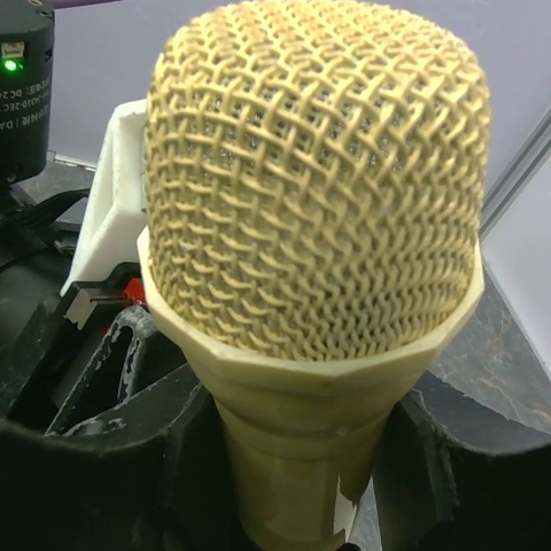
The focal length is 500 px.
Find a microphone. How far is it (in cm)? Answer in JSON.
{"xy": [317, 144], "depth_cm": 5.3}
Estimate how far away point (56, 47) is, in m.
0.545
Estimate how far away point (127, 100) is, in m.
0.597
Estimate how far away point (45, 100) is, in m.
0.156
